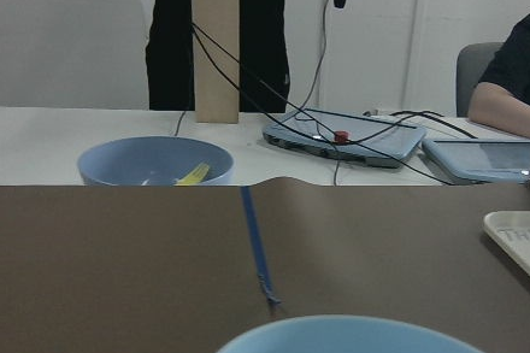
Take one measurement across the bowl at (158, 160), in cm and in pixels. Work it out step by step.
Real span ≈ 19.5 cm
Opposite edges: (78, 160), (233, 160)
Span in the image = 233 − 78 = 155 px
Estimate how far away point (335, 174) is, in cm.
99.0
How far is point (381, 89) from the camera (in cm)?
264.7
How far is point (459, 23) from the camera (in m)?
2.580
